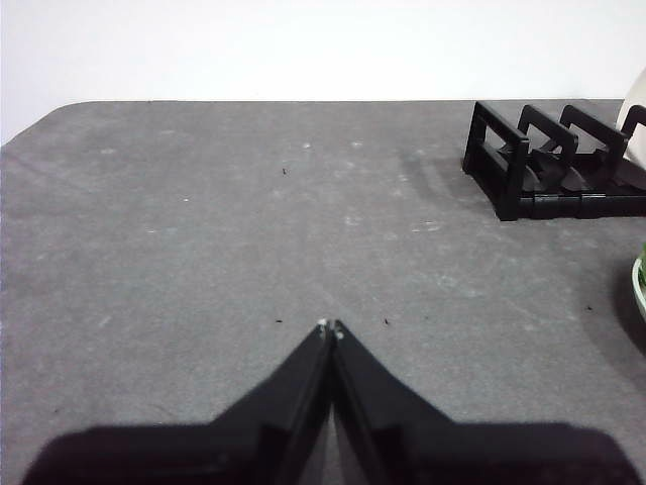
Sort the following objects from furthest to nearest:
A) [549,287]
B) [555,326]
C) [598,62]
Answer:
1. [598,62]
2. [549,287]
3. [555,326]

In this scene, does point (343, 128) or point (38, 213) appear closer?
point (38, 213)

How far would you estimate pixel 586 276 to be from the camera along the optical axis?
354 millimetres

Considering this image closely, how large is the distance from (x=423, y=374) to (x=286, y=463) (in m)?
0.213

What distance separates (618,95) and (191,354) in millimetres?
821

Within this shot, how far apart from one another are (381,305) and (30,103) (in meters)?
0.681

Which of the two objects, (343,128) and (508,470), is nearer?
(508,470)

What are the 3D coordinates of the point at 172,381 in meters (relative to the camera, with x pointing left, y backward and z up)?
(0.090, -0.263, -0.079)

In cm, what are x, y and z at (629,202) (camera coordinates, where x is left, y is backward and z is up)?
(-27.7, -42.7, 3.8)

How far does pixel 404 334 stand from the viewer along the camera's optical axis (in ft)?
0.977

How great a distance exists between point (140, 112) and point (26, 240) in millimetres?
348

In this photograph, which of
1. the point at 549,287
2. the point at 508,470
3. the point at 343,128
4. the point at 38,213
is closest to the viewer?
the point at 508,470

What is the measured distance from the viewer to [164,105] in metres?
0.702

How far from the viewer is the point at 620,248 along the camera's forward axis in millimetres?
388

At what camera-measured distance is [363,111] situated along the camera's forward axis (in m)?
0.694

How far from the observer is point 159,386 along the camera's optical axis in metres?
0.260

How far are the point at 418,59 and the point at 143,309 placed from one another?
1.939ft

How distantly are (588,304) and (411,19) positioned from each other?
0.529 metres

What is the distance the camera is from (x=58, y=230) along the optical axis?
395mm

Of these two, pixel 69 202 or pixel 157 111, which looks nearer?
pixel 69 202

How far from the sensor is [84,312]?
1.016 feet

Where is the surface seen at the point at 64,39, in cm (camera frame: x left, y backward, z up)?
(38.7, -66.8, 29.6)

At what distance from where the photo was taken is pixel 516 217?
16.68 inches
